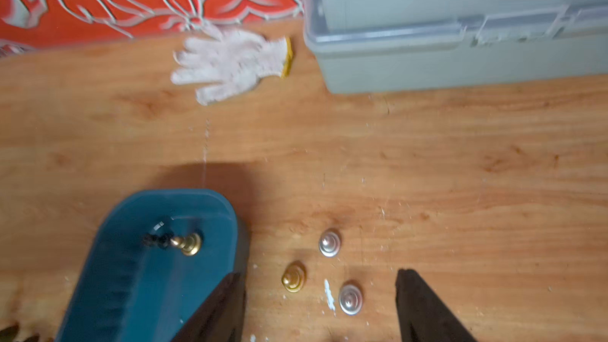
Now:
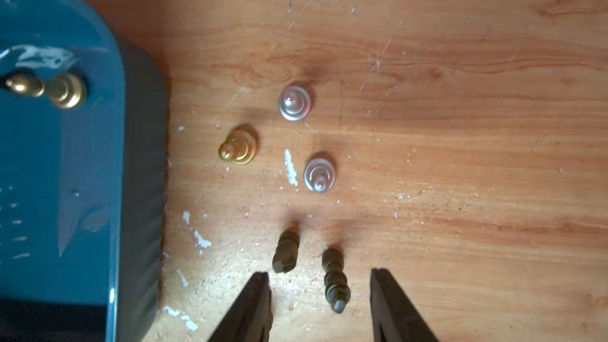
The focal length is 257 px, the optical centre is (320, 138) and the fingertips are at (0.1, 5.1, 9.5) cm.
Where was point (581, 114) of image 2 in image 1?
[546, 238]
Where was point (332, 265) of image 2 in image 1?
out of view
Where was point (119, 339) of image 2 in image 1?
out of view
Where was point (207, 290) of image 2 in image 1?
out of view
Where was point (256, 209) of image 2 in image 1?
[304, 332]
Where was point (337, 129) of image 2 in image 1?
[360, 261]
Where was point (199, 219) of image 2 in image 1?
out of view
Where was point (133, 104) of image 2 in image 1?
[238, 248]
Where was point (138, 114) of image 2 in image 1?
[239, 254]
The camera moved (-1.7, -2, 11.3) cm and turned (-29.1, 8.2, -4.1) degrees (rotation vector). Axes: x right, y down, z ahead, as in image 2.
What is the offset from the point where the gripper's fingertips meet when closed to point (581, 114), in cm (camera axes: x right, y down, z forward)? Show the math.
Match in image 1: (546, 238)
Lens distortion: small
With the camera's turn undone = (546, 238) rotated by (29.1, -8.2, 4.1) degrees = (474, 112)
Disparity in x = 474 - 581 = -107 px
Pixels from centre = 474 - 320 = 154 px
Depth = (focal length · move right - pixels from centre · move ahead) / disparity = (257 · (-1.7) - 154 · 11.3) / (-107) = (-436.9 - 1740.2) / (-107) = -2177.1 / (-107) = 20.3 cm
Right of the camera = (x - centre x) · depth / focal length = (581 - 320) · 20.3 / 257 = 20.6 cm
Down from the camera = (y - centre y) · depth / focal length = (114 - 138) · 20.3 / 257 = -1.9 cm
From the fingertips = (right, down, depth) - fingertips = (20.6, -1.9, 20.3) - (0.1, 5.1, 9.5) = (20.5, -7.0, 10.8) cm
Between the fingers? no
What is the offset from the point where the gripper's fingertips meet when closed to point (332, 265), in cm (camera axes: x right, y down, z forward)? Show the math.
Match in image 1: out of view, so can't triangulate
Estimated depth ≈ 19.2 cm
Right of the camera ≈ 0.9 cm
Down from the camera ≈ 8.9 cm
From the fingertips = (right, down, depth) - fingertips = (0.9, 8.9, 19.2) - (0.1, 5.1, 9.5) = (0.8, 3.8, 9.7) cm
Between the fingers? no
